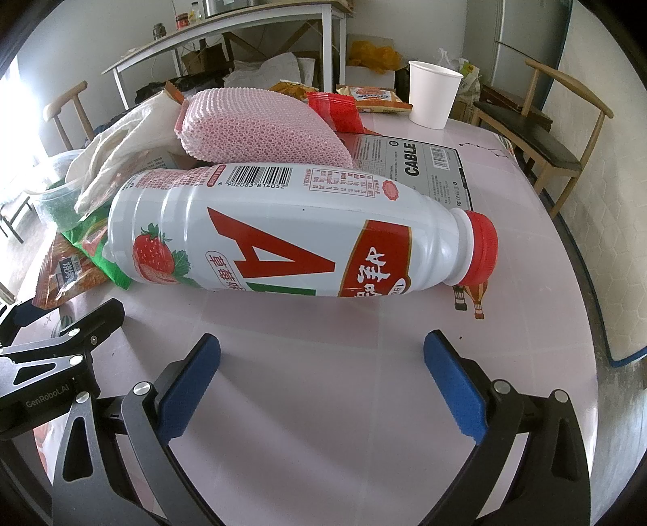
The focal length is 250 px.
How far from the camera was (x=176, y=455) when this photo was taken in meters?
0.078

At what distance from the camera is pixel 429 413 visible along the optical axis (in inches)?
3.69

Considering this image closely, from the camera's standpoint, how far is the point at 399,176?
0.157m

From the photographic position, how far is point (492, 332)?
0.390 feet

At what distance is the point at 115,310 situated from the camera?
0.463 feet

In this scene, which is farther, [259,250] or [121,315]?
[121,315]

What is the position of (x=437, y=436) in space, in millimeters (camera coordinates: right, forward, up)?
(54, 86, -79)

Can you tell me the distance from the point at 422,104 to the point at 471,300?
0.255 m

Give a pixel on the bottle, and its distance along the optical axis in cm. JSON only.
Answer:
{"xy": [283, 235], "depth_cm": 8.4}

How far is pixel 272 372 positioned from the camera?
4.26 inches

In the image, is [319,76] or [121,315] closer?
[121,315]

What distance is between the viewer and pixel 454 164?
0.168m

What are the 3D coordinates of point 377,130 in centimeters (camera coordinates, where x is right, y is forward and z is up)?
(6.5, 25.7, 16.0)

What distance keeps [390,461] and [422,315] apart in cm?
7.9

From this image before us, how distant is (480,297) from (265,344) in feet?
0.427

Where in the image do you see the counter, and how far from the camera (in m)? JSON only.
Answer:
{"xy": [364, 405], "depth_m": 0.099}

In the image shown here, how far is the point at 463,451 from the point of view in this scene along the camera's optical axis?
79mm

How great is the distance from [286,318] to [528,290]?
0.550 feet

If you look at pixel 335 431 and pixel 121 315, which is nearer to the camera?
pixel 335 431
